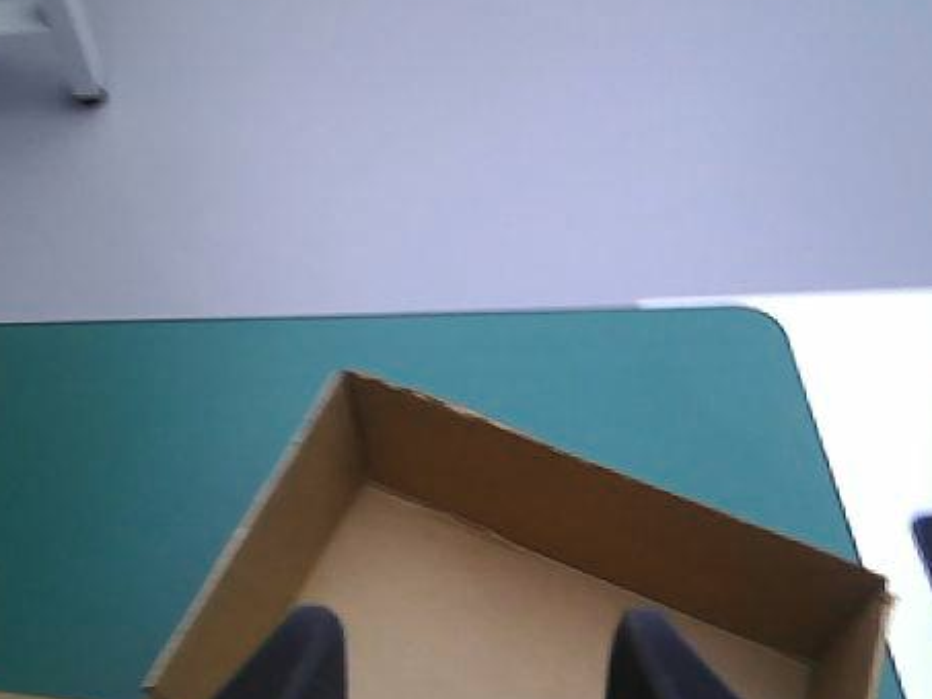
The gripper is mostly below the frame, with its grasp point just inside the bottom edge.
> If the gripper were to line up with the tray @ (601, 498), would it shift left or right?
right
> tcp to the tray @ (601, 498) along the approach axis, how far
[centimetres]
36.6
